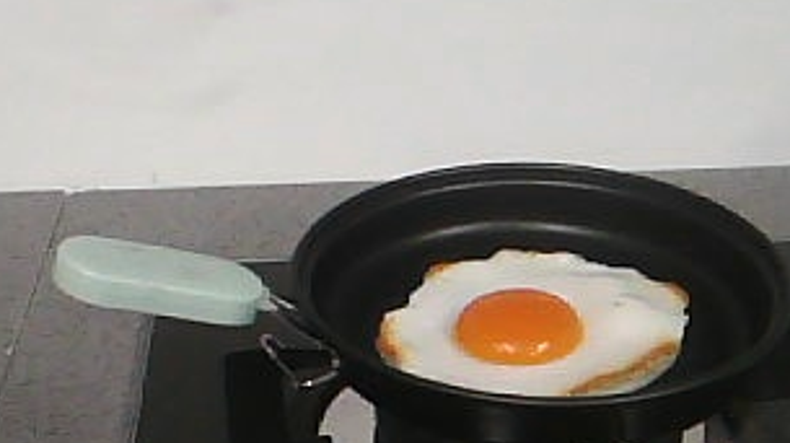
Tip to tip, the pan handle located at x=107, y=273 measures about three inches.
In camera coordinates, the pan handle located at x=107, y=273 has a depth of fifteen inches.
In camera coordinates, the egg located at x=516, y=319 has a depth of seventeen inches.
